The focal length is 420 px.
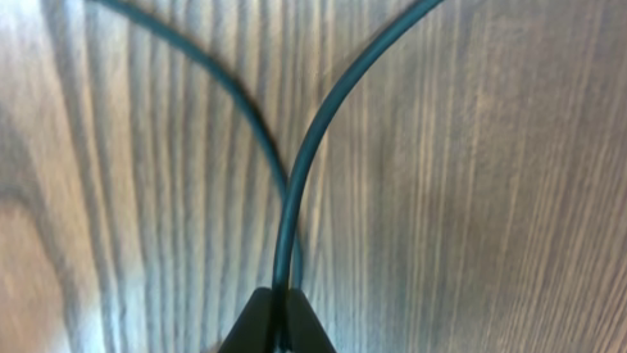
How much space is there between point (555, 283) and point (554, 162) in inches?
2.13

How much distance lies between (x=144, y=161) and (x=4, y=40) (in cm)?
6.2

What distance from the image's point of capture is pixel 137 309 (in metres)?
0.179

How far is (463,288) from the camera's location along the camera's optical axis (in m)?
0.178

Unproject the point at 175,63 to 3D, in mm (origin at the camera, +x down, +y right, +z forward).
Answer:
(-39, -48, 139)

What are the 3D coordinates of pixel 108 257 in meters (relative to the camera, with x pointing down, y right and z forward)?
(0.034, -0.085, 0.168)

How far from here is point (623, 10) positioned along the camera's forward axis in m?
0.137

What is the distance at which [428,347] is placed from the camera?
0.622 feet

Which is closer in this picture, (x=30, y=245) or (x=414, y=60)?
(x=414, y=60)

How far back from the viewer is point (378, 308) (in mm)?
181

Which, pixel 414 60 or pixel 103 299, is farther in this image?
pixel 103 299

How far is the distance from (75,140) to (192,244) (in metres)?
0.060

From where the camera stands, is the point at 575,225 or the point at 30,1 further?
the point at 575,225

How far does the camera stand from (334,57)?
14.0cm

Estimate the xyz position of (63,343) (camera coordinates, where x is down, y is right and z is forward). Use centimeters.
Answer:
(7.7, -11.6, 18.5)

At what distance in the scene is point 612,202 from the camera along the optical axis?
0.164 meters

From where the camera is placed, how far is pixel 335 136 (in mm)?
150

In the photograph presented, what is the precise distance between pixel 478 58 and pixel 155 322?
168 millimetres

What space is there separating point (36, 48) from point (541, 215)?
194mm

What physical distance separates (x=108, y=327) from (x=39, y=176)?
7.6 centimetres

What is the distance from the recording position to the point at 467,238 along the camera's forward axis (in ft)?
0.552
